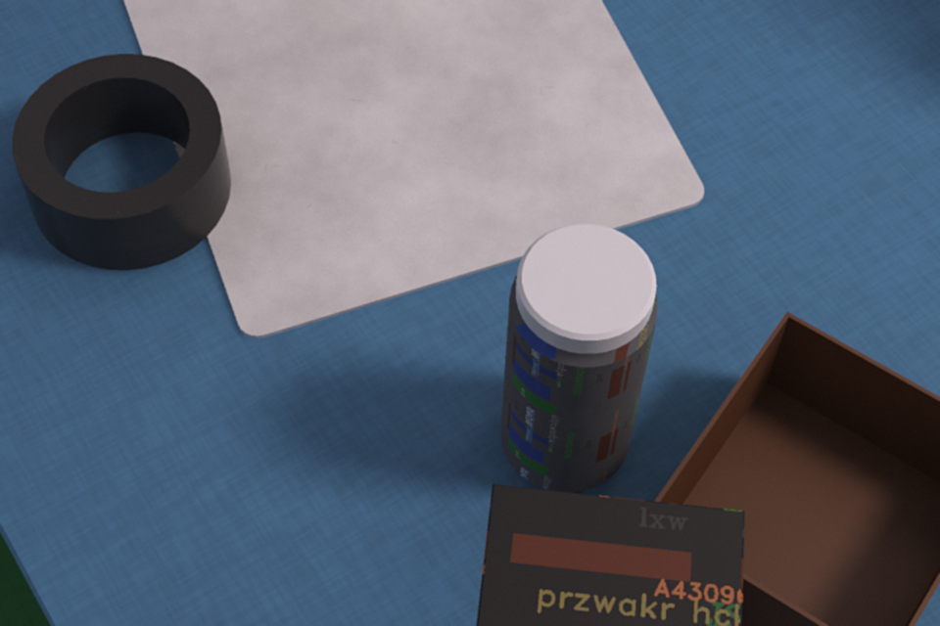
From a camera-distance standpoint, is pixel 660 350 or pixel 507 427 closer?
pixel 507 427

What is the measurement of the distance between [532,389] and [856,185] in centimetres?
28.1

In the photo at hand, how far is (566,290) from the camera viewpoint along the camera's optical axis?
0.71 m

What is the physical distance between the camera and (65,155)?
3.006 ft

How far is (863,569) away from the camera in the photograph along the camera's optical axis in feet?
2.65

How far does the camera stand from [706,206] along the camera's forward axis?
3.028 ft

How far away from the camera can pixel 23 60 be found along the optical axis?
3.182ft

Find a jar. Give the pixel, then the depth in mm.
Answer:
[576, 355], 717 mm

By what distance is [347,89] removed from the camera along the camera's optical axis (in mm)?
959

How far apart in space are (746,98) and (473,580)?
337mm

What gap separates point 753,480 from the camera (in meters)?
0.83

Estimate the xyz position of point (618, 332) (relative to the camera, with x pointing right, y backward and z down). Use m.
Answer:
(0.063, -0.705, 0.008)

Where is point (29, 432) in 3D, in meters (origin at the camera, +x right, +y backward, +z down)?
(-0.222, -0.843, 0.060)

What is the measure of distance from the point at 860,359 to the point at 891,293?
11.1 cm

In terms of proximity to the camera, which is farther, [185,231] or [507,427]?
[185,231]

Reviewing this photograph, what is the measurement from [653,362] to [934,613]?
18.7 centimetres

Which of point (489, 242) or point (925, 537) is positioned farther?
point (489, 242)

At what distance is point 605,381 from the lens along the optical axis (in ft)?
2.40
